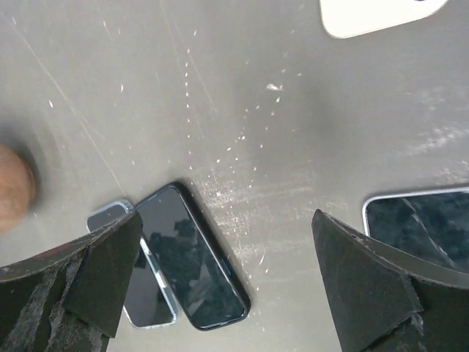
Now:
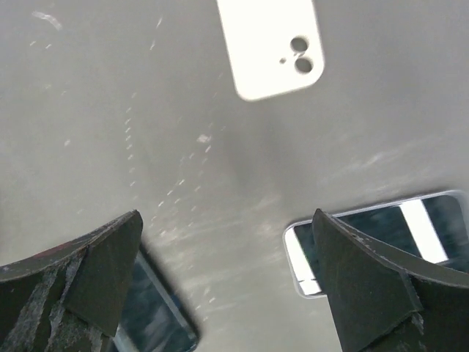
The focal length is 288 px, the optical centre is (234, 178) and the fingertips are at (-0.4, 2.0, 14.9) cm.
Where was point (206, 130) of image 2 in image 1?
[277, 76]
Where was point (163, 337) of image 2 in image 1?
[210, 301]
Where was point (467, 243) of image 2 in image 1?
out of view
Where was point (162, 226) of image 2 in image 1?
[217, 186]
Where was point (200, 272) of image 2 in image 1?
[256, 240]
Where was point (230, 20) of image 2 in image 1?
out of view
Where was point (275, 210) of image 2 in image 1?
[351, 179]
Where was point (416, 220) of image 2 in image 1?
out of view
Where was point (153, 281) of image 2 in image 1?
[206, 241]
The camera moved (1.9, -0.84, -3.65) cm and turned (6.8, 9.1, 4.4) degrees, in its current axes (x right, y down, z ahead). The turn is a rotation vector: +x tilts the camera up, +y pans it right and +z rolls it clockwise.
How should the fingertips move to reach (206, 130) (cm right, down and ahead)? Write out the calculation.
In image 1: (277, 76)
Lens distortion: small
Without the rotation = (277, 76) rotated by (-6.8, -9.1, -4.4) degrees = (224, 113)
Disparity in x = 224 - 206 = 18 px
Pixels from centre = 224 - 234 = -10 px
Depth = (focal length * move right - pixels from centre * move ahead) / disparity = (288 * 1.9 - (-10) * (-3.65)) / 18 = (547.2 - 36.5) / 18 = 510.7 / 18 = 28.4 cm
Right of the camera = (x - centre x) * depth / focal length = (206 - 234) * 28.4 / 288 = -2.8 cm
Down from the camera = (y - centre y) * depth / focal length = (130 - 178) * 28.4 / 288 = -4.7 cm
From the fingertips = (right, down, depth) - fingertips = (-2.8, -4.7, 28.4) - (-0.4, 2.0, 14.9) = (-2.4, -6.7, 13.5) cm
Would the fingertips close on that exact spot? no
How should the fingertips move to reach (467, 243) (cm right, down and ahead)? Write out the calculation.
In image 1: out of view, so can't triangulate
Estimated depth ~ 22.7 cm
Right of the camera ~ 18.7 cm
Down from the camera ~ 5.2 cm
From the fingertips = (right, down, depth) - fingertips = (18.7, 5.2, 22.7) - (-0.4, 2.0, 14.9) = (19.1, 3.2, 7.8) cm
Would the fingertips close on that exact spot? no
